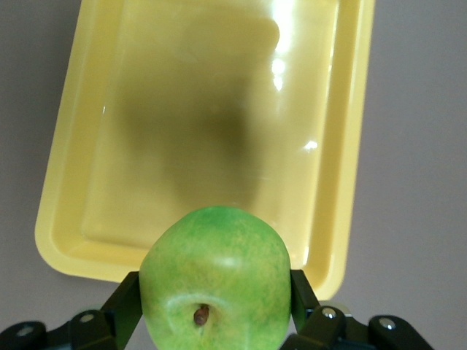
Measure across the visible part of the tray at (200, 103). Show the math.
Actual size ≈ 26.0 cm
Edges: (57, 121), (357, 152)
Size in pixels = √((357 - 57)² + (152 - 121)²) = 302 px
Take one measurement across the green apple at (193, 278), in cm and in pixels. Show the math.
Actual size ≈ 7.3 cm
Edges: (139, 278), (290, 278)
Size in pixels = 290 - 139 = 151 px
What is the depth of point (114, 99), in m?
0.271
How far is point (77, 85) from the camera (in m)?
0.242
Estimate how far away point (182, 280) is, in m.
0.124
